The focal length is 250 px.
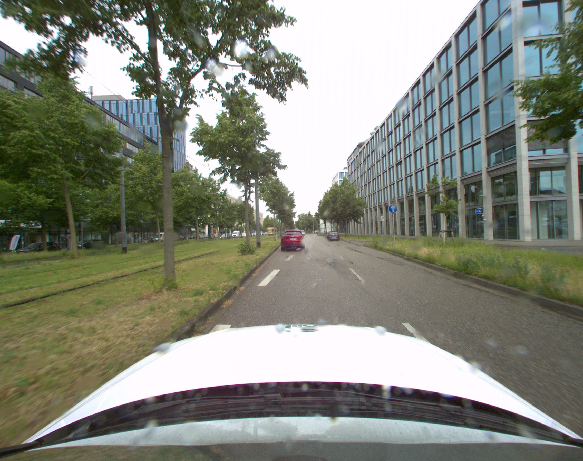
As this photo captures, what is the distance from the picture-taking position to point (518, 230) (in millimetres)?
24422

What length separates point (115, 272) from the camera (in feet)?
31.3

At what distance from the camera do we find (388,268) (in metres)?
9.51

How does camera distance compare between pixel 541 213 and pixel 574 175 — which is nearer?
pixel 574 175

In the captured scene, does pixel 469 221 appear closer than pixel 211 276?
No

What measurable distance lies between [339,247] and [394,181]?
33.9 m

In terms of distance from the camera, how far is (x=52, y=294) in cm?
639

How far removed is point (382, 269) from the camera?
31.0 ft

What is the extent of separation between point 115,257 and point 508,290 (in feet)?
70.3

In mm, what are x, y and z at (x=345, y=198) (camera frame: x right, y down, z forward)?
(9264, -5377, 42531)

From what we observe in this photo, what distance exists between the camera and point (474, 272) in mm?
7164

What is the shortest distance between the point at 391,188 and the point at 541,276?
50582 mm

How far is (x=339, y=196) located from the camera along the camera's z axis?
44841 mm

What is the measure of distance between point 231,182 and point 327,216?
50.8 meters

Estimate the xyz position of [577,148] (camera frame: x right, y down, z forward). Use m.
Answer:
(24.63, -6.95, 21.16)

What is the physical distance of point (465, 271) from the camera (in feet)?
24.9

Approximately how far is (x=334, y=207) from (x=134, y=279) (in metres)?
41.9

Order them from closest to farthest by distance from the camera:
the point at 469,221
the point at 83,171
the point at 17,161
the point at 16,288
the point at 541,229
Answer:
1. the point at 16,288
2. the point at 17,161
3. the point at 83,171
4. the point at 541,229
5. the point at 469,221

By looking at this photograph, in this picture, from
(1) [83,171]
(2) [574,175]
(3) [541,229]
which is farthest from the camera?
(3) [541,229]

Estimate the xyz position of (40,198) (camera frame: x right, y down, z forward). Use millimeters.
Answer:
(-22473, -2829, 22545)

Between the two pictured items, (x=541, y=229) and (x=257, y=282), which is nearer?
(x=257, y=282)

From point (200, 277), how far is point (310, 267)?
434 cm

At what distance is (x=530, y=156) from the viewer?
854 inches
